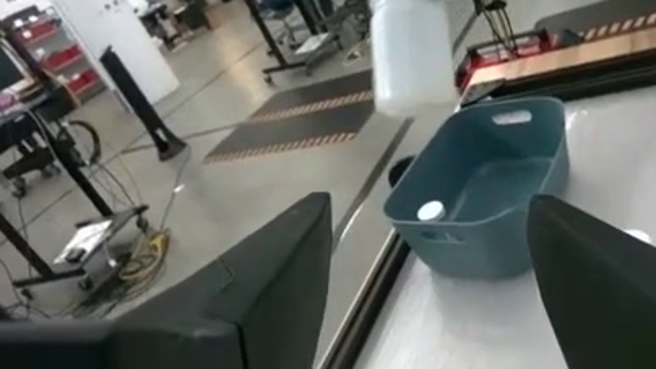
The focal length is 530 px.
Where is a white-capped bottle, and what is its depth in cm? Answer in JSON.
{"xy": [414, 70], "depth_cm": 20.7}
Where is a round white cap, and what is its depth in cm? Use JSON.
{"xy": [432, 210], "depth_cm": 50.8}
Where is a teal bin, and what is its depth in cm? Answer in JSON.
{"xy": [489, 161], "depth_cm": 63.2}
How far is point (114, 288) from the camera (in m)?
2.730
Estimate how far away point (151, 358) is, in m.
0.040
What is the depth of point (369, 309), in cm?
50.7
